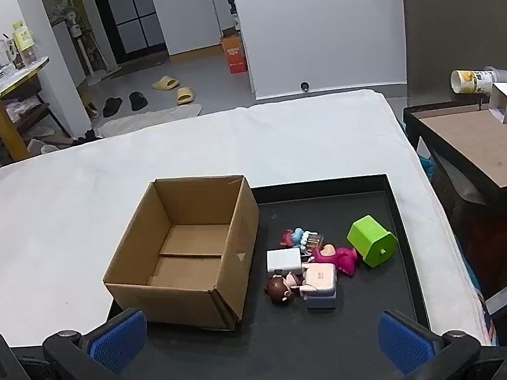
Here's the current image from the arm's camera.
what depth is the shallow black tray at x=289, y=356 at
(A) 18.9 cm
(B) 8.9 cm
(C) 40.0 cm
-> C
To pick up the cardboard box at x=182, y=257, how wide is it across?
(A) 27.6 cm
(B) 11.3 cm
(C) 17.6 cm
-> C
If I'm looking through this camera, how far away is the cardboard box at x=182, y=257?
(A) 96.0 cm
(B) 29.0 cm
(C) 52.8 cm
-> C
